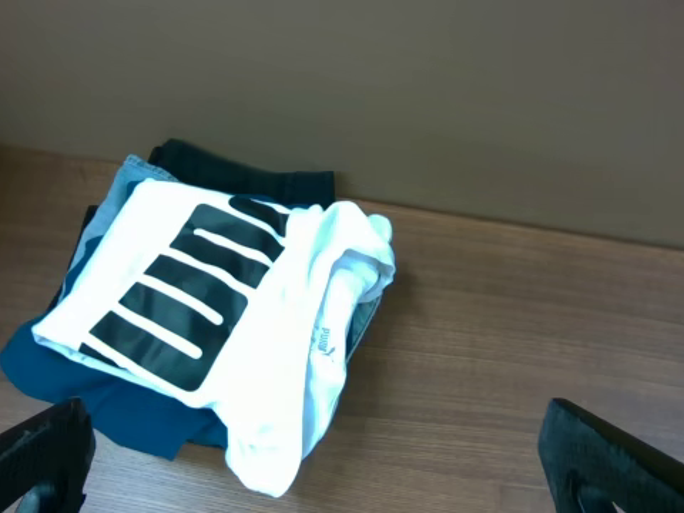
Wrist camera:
Is the separation between the blue garment at 141,406 and the tool tip below 0.2 m? Yes or no?
Answer:
no
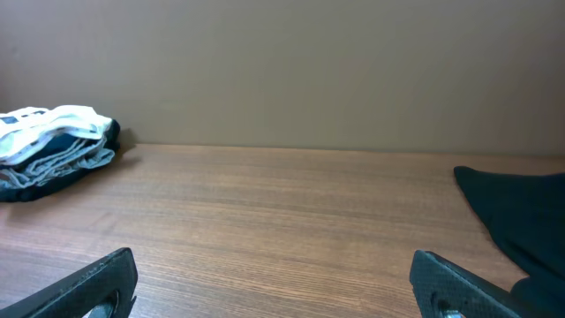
Is the separation between the black garment at 521,216 and the tool tip below 0.7 m? Yes or no?
Answer:
yes
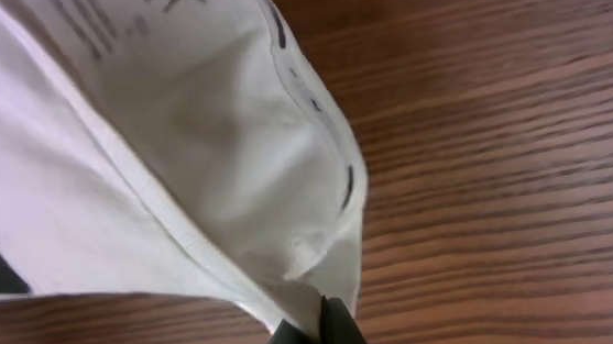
Is the separation between the white fabric at 184,150 and the tool tip below 0.2 m? Yes or no?
Answer:
yes
